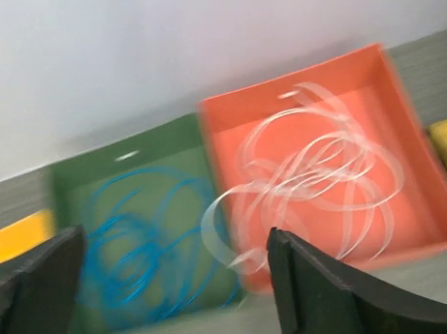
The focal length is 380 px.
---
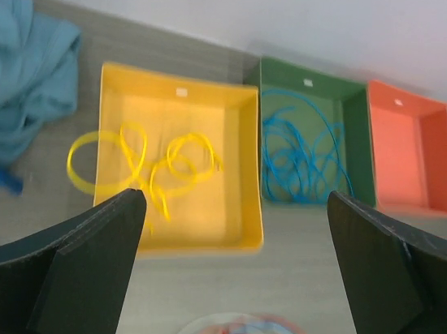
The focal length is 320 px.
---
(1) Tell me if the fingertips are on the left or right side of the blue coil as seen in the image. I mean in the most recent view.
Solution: left
